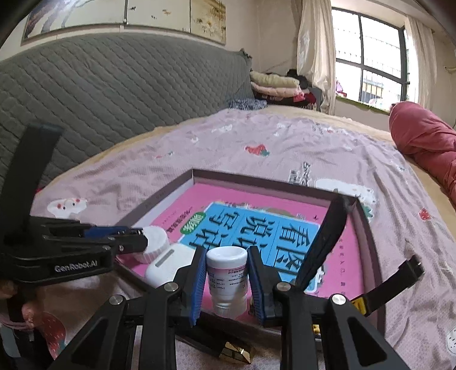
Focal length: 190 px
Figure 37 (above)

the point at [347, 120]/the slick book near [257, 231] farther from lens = point at [347, 120]
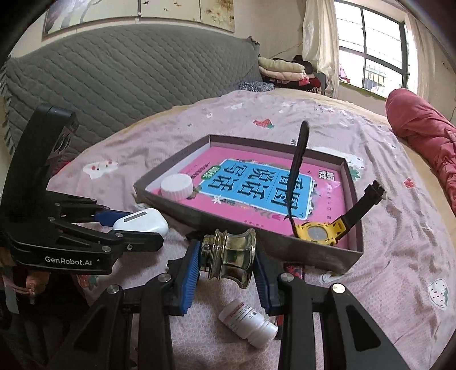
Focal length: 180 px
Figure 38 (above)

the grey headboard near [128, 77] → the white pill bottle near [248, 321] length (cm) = 88.4
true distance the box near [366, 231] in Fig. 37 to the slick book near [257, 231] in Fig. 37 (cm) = 14.8
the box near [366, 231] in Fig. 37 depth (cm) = 18.2
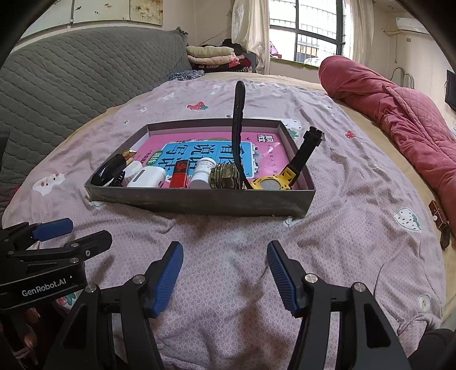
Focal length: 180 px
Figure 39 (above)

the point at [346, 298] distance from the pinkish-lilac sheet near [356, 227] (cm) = 14.5
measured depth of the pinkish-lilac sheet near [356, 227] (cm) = 16.7
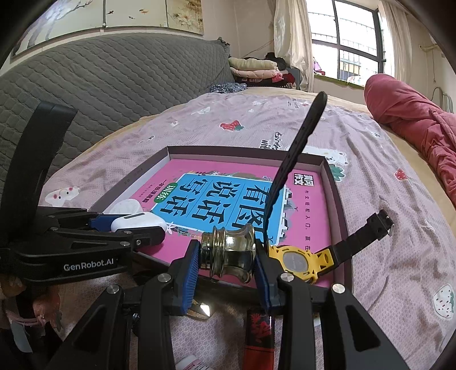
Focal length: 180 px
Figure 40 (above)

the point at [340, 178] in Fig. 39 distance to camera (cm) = 24.1
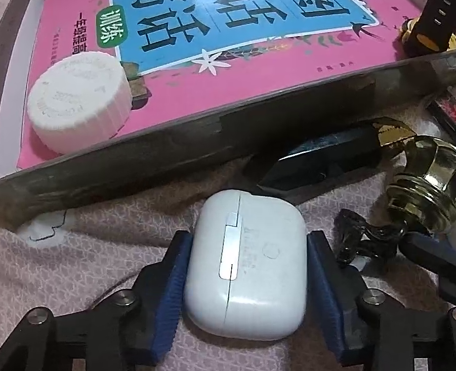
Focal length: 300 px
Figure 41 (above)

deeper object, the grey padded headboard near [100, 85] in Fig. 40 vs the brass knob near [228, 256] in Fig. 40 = grey padded headboard
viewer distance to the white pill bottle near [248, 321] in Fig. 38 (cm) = 11.1
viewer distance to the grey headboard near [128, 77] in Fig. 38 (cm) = 53.8
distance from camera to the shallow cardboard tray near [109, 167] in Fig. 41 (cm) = 10.0
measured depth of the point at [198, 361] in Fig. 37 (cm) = 10.0
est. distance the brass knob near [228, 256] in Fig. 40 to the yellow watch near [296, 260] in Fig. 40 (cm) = 6.2
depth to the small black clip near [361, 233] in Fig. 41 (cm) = 10.7
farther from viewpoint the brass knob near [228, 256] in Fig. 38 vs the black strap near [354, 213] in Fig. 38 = black strap
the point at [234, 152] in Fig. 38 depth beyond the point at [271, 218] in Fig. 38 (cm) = 15.2
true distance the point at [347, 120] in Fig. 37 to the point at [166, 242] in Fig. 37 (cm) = 162.7
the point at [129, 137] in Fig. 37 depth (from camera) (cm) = 68.5
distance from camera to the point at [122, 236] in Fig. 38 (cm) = 11.9
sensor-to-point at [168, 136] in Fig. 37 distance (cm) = 59.7
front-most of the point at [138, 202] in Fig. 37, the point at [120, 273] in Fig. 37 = point at [120, 273] in Fig. 37
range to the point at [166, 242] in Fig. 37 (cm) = 19.3
